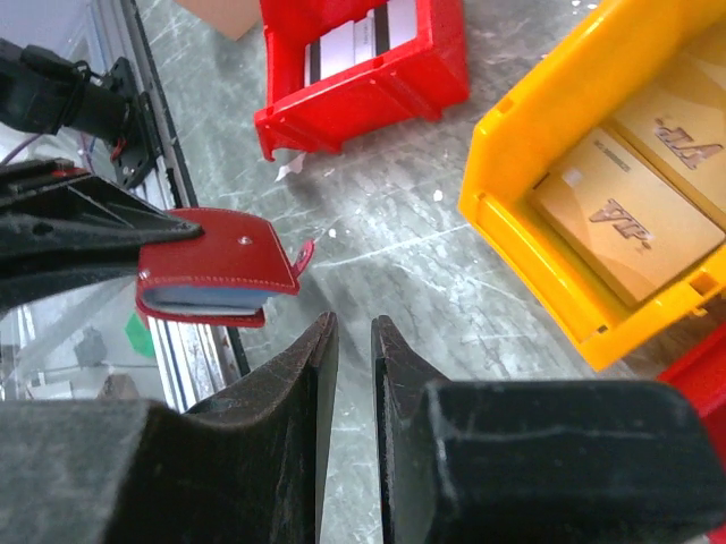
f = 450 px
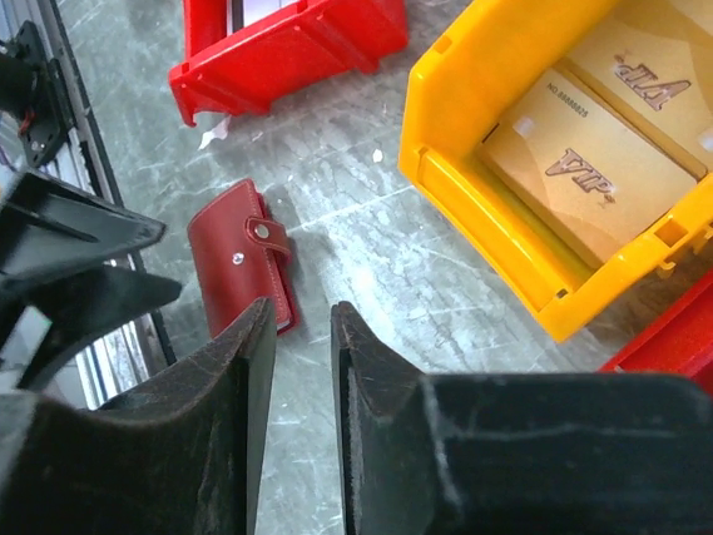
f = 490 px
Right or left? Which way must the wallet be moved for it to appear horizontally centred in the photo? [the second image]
right
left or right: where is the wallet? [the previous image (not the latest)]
left
